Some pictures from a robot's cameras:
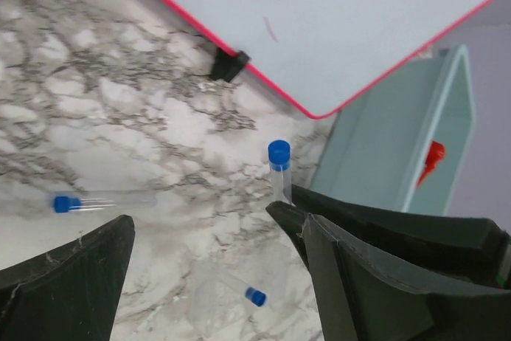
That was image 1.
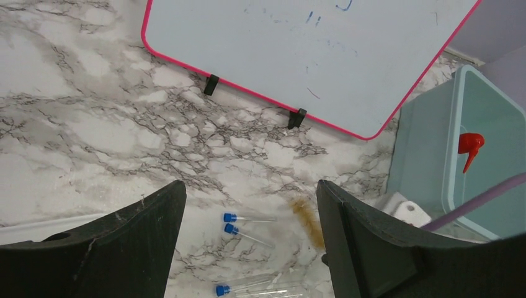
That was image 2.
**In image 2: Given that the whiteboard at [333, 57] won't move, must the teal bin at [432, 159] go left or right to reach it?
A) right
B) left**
B

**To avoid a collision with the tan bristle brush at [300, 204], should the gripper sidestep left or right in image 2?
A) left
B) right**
A

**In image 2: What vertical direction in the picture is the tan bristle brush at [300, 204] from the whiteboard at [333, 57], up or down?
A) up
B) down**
B

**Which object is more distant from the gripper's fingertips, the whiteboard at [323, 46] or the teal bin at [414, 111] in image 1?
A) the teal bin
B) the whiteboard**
A

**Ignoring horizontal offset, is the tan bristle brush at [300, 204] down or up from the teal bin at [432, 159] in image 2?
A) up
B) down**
B

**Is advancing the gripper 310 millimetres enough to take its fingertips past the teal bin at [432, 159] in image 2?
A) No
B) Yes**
B

